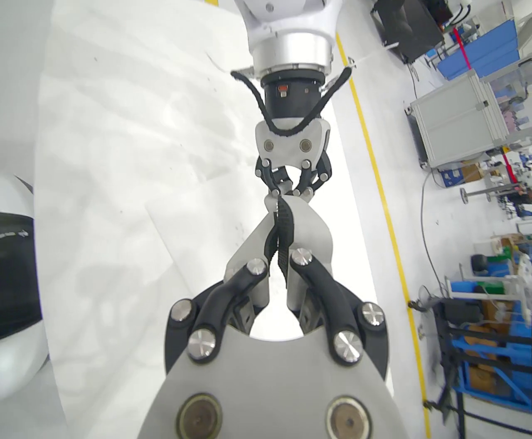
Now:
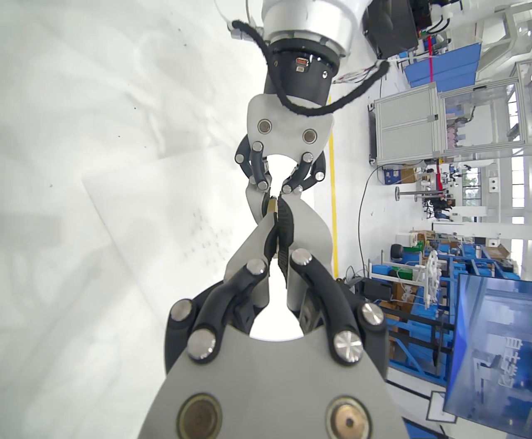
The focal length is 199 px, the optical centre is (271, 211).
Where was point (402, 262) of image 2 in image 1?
[488, 274]
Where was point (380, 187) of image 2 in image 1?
[441, 191]
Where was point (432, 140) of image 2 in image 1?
[488, 129]
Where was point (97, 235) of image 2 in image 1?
[157, 250]
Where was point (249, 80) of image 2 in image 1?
hidden
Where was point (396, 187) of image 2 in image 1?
[461, 188]
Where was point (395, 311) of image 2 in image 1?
[489, 334]
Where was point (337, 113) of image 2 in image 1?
[371, 125]
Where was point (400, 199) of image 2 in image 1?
[468, 201]
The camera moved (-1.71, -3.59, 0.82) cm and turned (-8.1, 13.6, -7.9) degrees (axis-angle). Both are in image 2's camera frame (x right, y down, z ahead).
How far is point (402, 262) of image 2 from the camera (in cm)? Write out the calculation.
Match in image 1: (488, 274)
Lens distortion: too large to triangulate
Estimated depth ≈ 396.3 cm
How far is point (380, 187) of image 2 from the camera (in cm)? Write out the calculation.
Match in image 1: (441, 191)
Lens distortion: small
With the camera's turn undone = (441, 191) rotated by (8.1, -13.6, 7.9) degrees = (376, 185)
Parallax in x = 376 − 380 = -4 px, too small to triangulate
Estimated depth ≈ 347.4 cm
